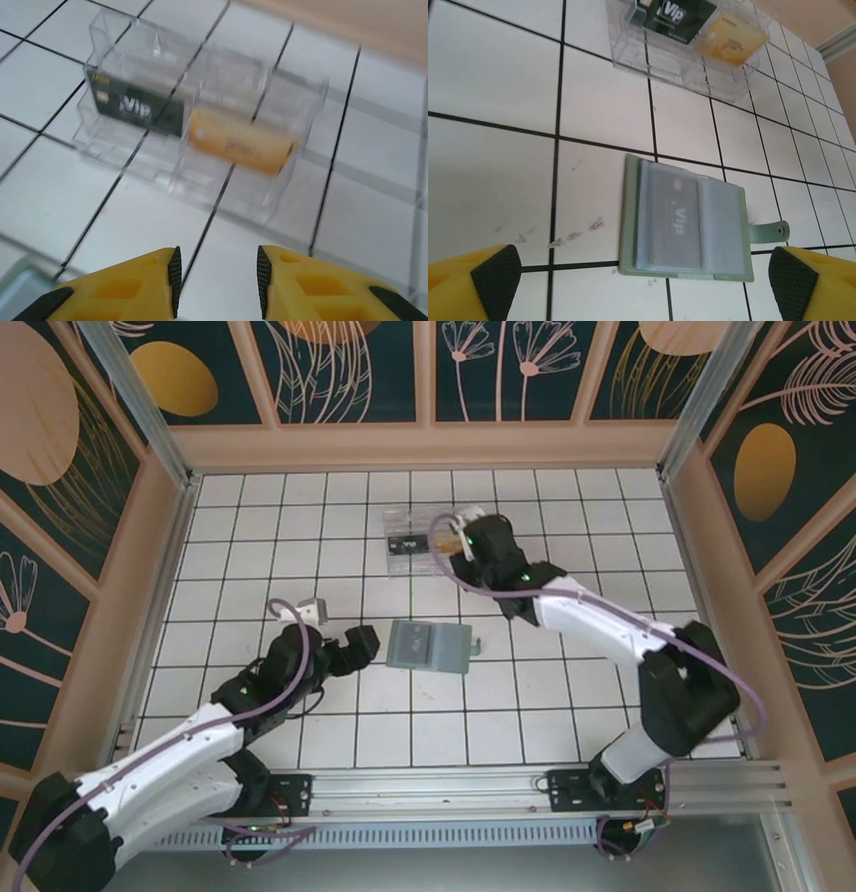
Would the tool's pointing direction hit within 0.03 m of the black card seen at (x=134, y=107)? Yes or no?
no
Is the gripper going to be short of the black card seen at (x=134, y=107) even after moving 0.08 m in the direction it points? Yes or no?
yes
